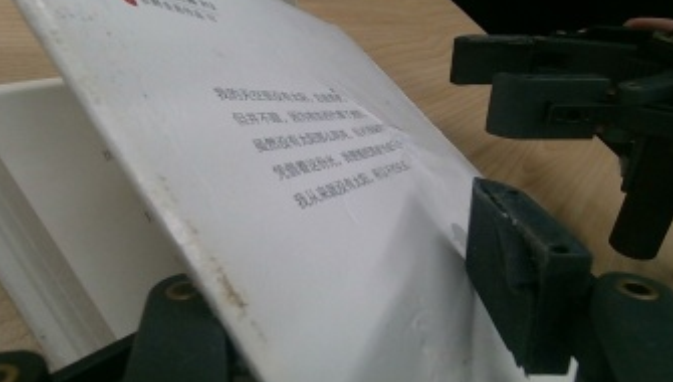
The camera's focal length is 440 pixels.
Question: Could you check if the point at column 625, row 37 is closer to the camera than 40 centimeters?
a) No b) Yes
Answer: b) Yes

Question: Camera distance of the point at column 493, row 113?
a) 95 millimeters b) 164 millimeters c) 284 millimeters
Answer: b) 164 millimeters

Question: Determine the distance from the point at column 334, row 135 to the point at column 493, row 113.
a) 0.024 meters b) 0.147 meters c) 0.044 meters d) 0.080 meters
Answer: d) 0.080 meters

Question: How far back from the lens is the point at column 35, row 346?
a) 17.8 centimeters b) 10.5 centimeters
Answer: b) 10.5 centimeters

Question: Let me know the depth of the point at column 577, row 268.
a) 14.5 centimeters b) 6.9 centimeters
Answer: b) 6.9 centimeters

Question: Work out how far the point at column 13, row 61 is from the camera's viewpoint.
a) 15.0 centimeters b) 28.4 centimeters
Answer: a) 15.0 centimeters

